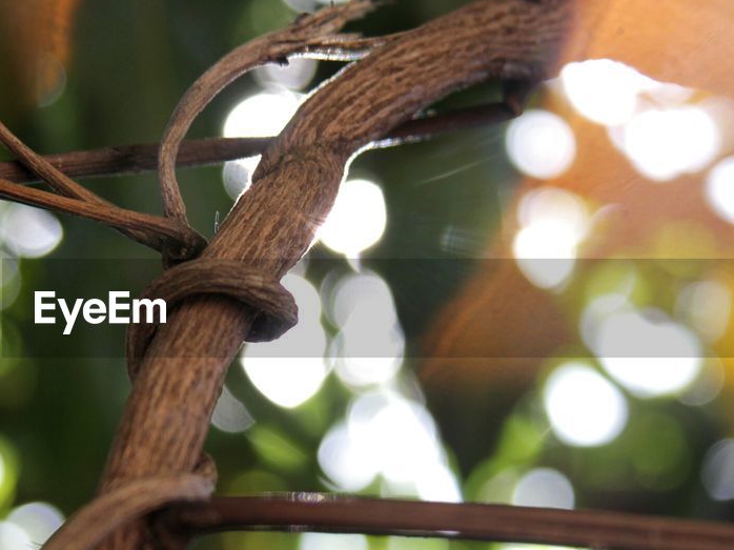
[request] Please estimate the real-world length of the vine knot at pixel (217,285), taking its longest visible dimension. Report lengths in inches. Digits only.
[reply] 0.9
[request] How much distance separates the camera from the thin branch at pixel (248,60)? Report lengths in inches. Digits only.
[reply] 10.3
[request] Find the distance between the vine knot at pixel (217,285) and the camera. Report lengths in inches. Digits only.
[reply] 8.8
